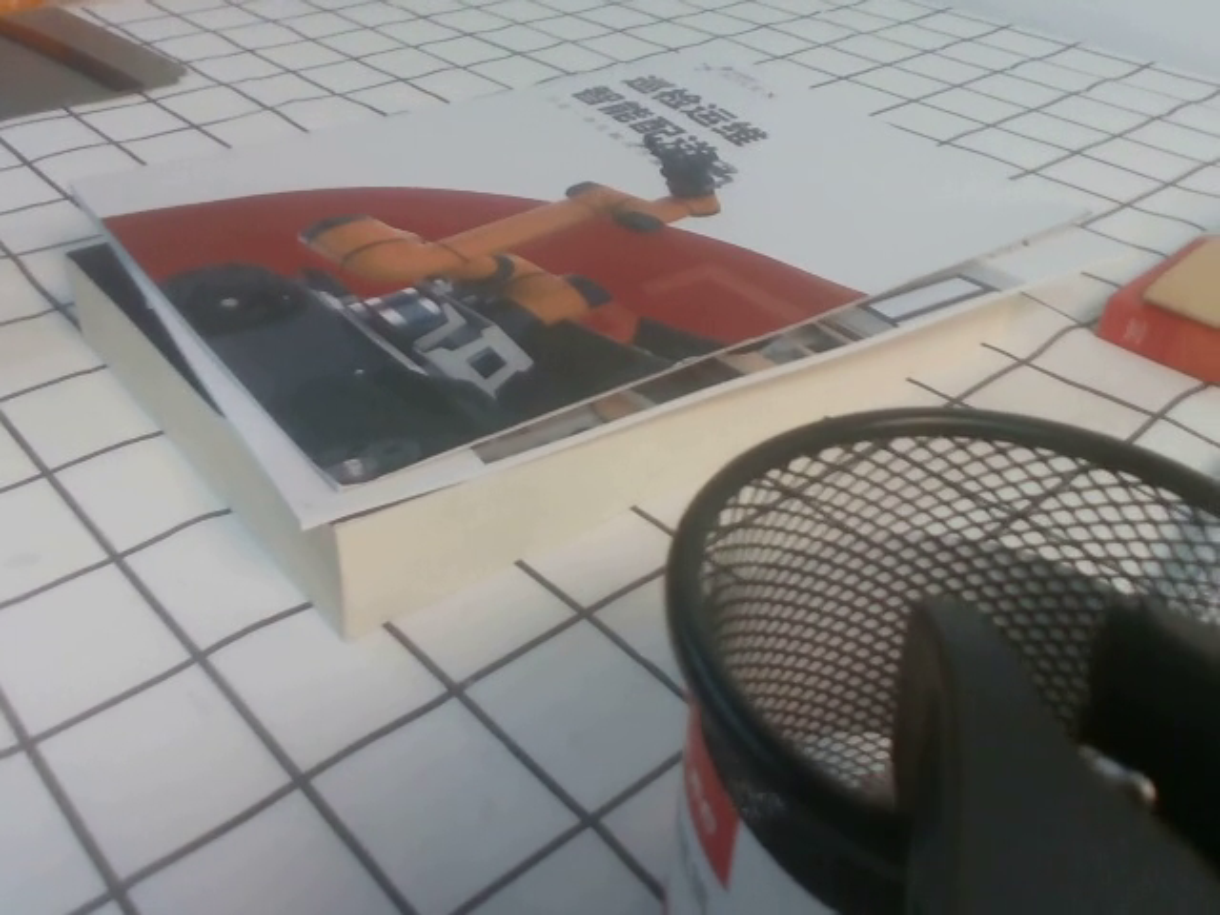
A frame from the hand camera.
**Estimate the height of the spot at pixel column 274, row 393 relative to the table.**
About 1.5 inches

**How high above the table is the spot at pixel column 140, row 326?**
About 1.3 inches

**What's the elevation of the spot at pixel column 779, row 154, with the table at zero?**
About 1.6 inches

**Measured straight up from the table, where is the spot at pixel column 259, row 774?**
About 0.0 inches

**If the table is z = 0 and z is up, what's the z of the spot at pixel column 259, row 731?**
About 0.0 inches

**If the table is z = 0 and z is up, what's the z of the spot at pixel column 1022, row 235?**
About 1.5 inches

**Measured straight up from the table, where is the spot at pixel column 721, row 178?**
About 1.6 inches

